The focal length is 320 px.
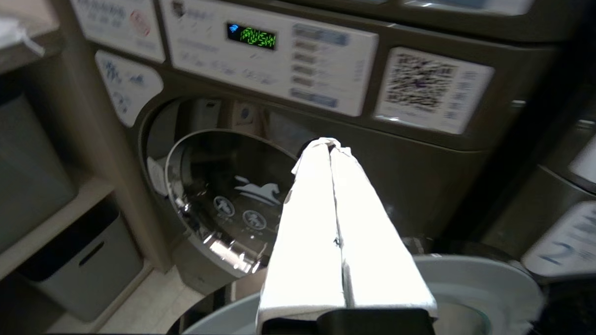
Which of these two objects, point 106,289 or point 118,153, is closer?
point 118,153

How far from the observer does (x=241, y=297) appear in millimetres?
313

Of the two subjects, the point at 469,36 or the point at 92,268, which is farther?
the point at 92,268

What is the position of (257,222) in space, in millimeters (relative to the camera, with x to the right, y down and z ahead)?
(-91, 121, 704)

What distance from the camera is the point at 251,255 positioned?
0.80 metres

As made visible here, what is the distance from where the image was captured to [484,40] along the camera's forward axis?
31.9 centimetres

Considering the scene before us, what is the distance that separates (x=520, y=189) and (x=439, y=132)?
0.14m

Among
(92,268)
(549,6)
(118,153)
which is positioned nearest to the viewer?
(549,6)

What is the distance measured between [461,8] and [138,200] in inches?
35.17

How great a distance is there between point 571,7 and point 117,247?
3.944 feet

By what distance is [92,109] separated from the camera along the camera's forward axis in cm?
70.5

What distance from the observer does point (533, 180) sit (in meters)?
0.40

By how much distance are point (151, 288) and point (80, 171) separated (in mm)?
504

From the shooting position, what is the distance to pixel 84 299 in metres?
1.01

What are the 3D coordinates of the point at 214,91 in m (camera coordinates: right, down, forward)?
(-0.127, -0.115, 0.489)

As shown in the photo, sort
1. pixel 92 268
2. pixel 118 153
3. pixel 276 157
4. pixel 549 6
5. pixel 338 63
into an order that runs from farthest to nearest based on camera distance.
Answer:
pixel 92 268 → pixel 118 153 → pixel 276 157 → pixel 338 63 → pixel 549 6

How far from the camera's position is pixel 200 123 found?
1.864 feet

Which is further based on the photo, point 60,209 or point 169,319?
point 169,319

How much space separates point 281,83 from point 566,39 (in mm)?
310

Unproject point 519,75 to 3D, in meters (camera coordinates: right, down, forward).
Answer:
(0.232, -0.096, 0.336)

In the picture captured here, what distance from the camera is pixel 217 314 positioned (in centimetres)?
32.1

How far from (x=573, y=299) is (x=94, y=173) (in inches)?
44.35

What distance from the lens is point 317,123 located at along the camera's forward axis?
0.46 metres
